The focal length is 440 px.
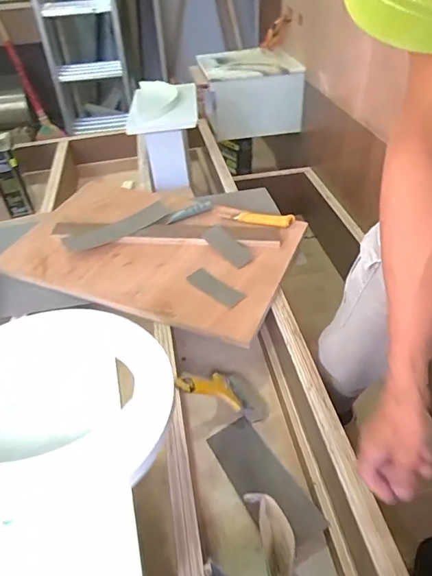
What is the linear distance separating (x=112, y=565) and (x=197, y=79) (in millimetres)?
2018

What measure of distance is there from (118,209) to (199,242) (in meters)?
0.295

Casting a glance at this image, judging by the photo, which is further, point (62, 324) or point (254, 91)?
point (254, 91)

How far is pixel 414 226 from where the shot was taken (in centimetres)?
36.0

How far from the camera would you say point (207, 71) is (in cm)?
176.1

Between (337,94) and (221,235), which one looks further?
(337,94)

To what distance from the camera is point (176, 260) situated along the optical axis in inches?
39.72

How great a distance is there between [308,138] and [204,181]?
52.3cm

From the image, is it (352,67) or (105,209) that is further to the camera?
(352,67)

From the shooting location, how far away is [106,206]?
1200mm

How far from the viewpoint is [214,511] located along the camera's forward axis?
76.8cm

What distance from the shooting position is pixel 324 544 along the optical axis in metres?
0.713

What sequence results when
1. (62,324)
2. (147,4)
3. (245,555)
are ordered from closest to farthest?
1. (62,324)
2. (245,555)
3. (147,4)

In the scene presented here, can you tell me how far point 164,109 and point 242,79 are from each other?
62.4 centimetres

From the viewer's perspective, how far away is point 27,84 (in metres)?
2.280

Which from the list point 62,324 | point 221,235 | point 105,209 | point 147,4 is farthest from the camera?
point 147,4

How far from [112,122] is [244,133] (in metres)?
0.999

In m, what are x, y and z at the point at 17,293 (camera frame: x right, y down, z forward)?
(-0.437, 0.011, 0.968)

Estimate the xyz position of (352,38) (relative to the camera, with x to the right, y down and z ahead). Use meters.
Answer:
(0.443, -0.808, 1.425)

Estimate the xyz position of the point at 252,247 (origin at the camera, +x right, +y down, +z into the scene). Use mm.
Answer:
(84, -93, 1024)

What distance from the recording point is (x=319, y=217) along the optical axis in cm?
184.5

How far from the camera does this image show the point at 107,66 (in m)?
2.348

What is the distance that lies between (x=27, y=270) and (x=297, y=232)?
0.636 metres
